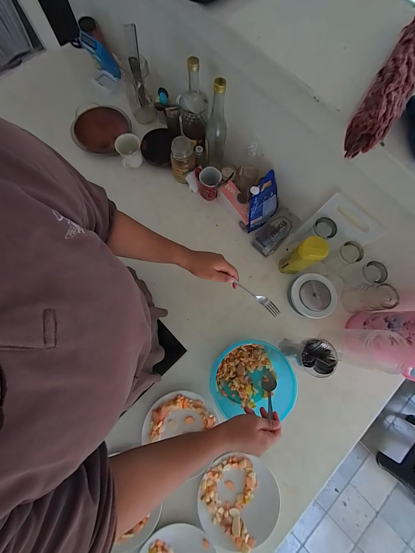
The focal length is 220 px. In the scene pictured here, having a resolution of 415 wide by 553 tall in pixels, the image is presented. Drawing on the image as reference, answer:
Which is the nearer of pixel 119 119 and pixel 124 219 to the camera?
pixel 124 219

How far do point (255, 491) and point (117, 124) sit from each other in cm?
116.0

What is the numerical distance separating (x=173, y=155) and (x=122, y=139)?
0.186 metres

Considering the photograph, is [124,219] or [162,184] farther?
[162,184]

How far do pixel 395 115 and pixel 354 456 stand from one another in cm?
166.3

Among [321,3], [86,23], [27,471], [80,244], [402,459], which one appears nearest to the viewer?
[27,471]

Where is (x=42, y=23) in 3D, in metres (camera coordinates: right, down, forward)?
(-0.966, -1.486, 1.270)

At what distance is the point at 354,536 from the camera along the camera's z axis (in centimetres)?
115.0

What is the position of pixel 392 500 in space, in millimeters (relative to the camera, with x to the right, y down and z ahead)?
(1021, 1239, 1195)

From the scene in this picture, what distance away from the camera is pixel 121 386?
0.841 ft

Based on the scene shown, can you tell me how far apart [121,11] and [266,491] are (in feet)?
4.252

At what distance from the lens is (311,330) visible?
62.5 centimetres

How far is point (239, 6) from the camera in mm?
435

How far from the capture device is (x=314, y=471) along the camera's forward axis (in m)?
0.573

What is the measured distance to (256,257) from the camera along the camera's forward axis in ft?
2.303

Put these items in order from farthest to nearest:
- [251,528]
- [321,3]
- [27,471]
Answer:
[251,528], [321,3], [27,471]

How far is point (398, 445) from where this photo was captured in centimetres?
121.9

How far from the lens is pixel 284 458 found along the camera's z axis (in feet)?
1.898

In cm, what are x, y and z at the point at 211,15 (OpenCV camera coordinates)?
(0.8, -50.9, 42.2)

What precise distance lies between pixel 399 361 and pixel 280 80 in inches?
25.61

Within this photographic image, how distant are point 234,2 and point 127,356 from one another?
675mm

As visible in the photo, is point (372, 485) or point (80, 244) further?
point (372, 485)

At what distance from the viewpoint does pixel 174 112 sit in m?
0.687
